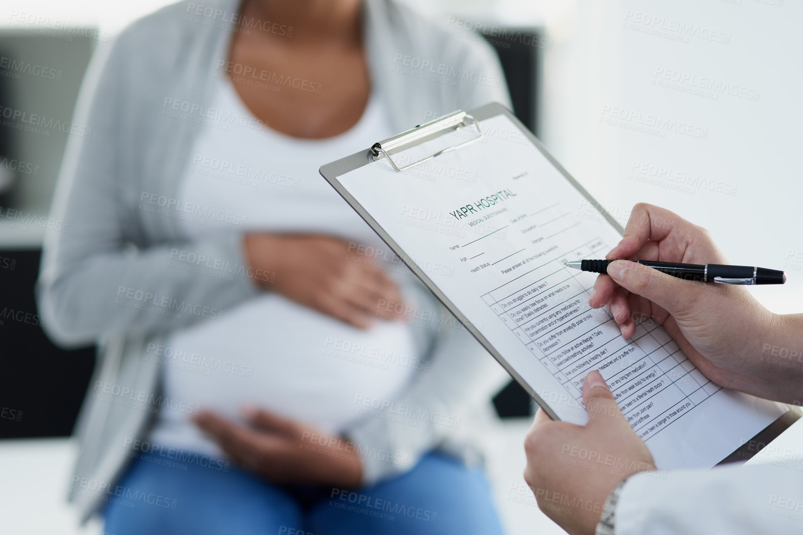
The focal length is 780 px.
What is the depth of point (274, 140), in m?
0.68
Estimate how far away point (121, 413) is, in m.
0.65
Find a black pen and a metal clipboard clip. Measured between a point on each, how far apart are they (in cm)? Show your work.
Black pen: at (696, 271), depth: about 46.2 cm
Metal clipboard clip: at (426, 136), depth: about 48.6 cm
Difference across the image: about 17.9 cm
Depth difference = 48.6 - 46.2 = 2.4 cm
Straight-line distance = sqrt(difference across the image^2 + depth difference^2) = sqrt(17.9^2 + 2.4^2) = 18.1 cm
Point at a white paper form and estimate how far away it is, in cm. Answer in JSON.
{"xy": [543, 301], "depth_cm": 45.6}
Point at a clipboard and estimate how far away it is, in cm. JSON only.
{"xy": [467, 141], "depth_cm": 49.1}
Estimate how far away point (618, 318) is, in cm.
46.7
